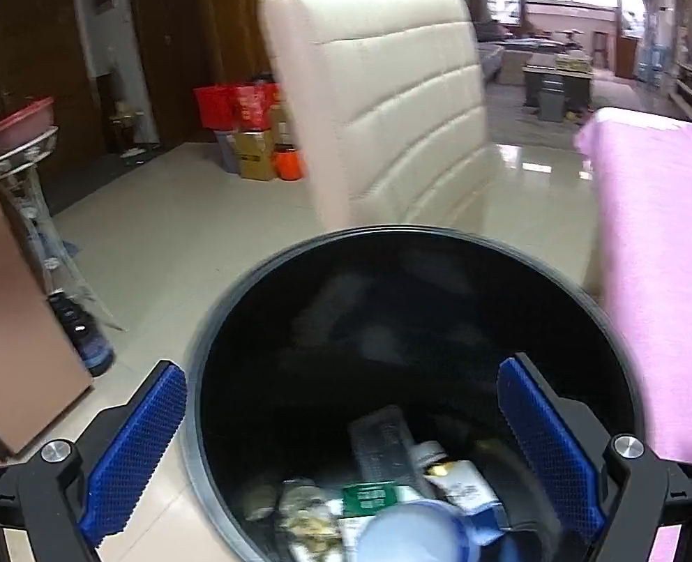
How much farther the spot at pixel column 81, row 243 is than the spot at pixel column 518, row 459 from the camera: 180.9cm.
How much farther the pale tiled floor at column 174, row 203 is than the cream chair at column 383, row 105 from the camera: 200.3cm.
How much farther the spot at pixel column 160, row 86 is than the spot at pixel column 666, row 385 from the camera: 284.0cm.
How much farther the spot at pixel column 341, row 467 is than the spot at pixel column 641, row 245 from the camera: 8.7cm.
The spot at pixel column 98, row 433 has a depth from the camera of 7.6cm.
